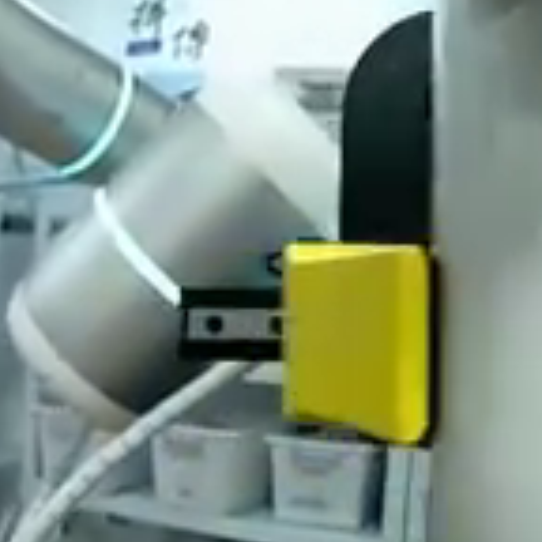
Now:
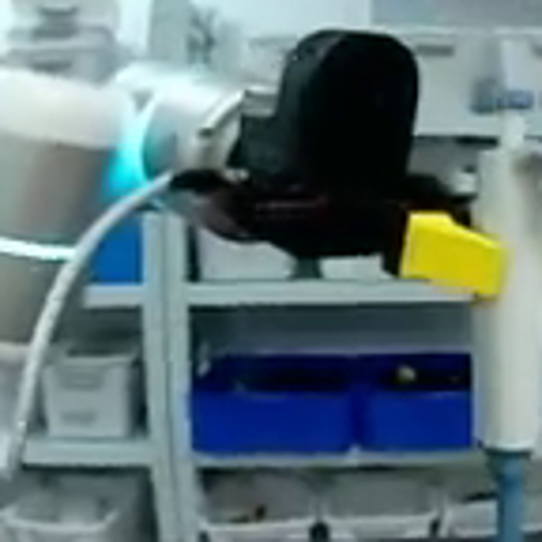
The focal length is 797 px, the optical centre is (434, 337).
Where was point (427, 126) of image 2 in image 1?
out of view
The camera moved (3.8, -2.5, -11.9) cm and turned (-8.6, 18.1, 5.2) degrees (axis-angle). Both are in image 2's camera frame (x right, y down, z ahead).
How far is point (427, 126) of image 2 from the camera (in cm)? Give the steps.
Match in image 1: out of view, so can't triangulate
Depth ≈ 192.6 cm
